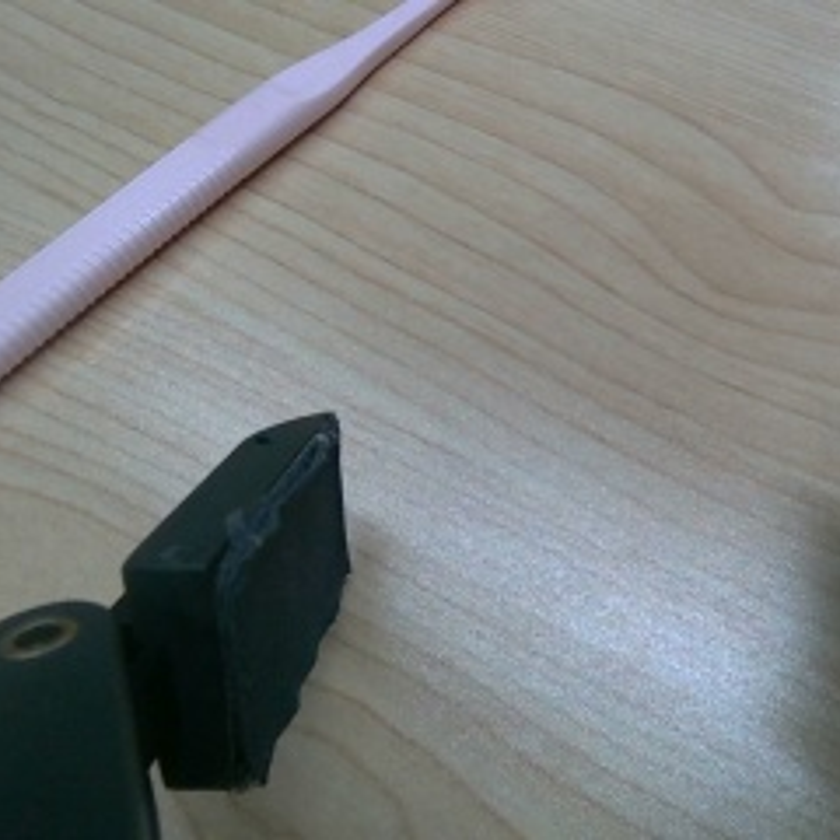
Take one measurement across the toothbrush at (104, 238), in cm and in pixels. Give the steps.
True size ≈ 1.2 cm
Edges: (89, 219), (132, 273)
Size in the image = sqrt((132 - 89)^2 + (273 - 219)^2) = 69 px
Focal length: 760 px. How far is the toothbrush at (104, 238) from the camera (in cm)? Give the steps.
Distance = focal length * true size / size in the image = 760 * 1.2 / 69 = 13.2 cm
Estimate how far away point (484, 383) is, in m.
0.121
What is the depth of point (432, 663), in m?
0.100
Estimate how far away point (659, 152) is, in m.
0.146
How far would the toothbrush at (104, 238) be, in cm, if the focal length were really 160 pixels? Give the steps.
Distance = focal length * true size / size in the image = 160 * 1.2 / 69 = 2.8 cm
